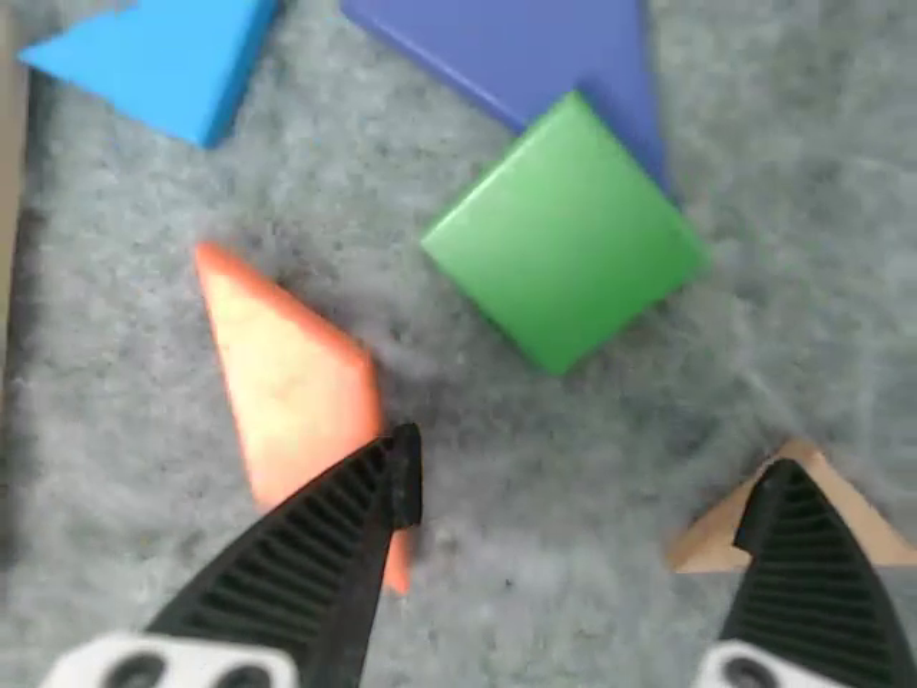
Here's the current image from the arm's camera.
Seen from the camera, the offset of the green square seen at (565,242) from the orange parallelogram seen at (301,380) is 5 cm to the right, 2 cm up and 1 cm back.
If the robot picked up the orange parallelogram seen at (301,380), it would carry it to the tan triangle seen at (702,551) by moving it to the right in the frame.
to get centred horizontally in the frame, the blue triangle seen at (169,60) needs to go right.
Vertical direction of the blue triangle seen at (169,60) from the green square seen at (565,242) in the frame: up
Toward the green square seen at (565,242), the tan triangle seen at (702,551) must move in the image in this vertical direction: up.
